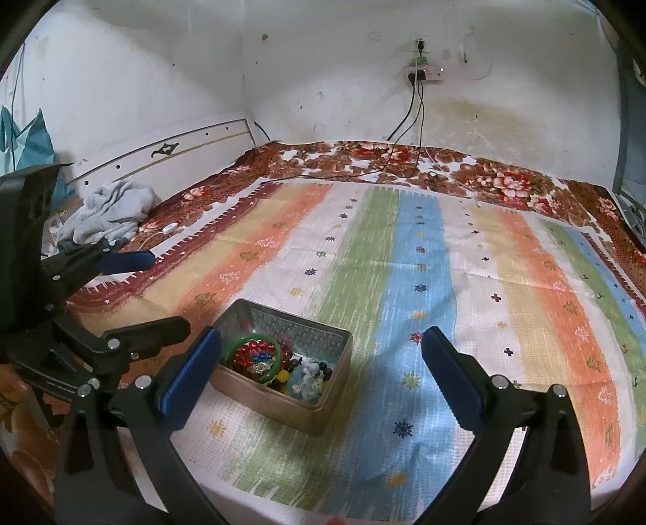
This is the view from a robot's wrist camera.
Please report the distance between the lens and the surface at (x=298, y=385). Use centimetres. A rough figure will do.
That's 25 centimetres.
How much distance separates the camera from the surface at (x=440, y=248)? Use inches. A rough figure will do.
I'd say 19 inches.
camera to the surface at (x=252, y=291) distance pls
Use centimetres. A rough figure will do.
Approximately 39 centimetres.
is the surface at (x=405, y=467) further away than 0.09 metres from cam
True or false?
true
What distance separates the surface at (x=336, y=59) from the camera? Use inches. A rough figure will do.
The depth is 36 inches.
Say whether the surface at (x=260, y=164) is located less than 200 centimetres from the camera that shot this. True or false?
true
